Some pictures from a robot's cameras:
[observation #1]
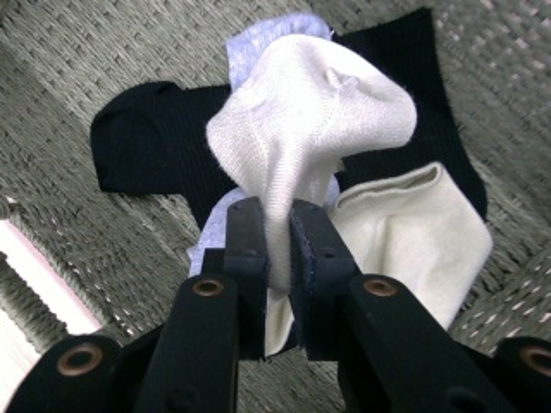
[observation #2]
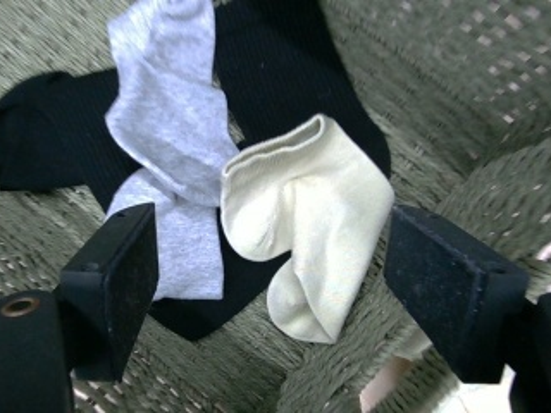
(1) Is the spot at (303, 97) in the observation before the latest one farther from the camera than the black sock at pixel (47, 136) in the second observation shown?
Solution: no
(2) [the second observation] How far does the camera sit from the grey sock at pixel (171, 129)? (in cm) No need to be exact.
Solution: approximately 21 cm
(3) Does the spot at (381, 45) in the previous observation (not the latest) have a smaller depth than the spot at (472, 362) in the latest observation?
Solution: no
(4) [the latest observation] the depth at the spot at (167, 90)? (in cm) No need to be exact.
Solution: approximately 21 cm
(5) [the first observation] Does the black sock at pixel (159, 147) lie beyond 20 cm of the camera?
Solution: yes
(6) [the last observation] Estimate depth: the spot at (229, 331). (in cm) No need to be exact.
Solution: approximately 24 cm
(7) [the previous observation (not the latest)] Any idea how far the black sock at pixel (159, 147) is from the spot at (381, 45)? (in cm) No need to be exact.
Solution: approximately 15 cm
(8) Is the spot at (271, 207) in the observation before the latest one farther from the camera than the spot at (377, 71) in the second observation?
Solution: no
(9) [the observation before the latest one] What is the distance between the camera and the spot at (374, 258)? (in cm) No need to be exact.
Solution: approximately 23 cm
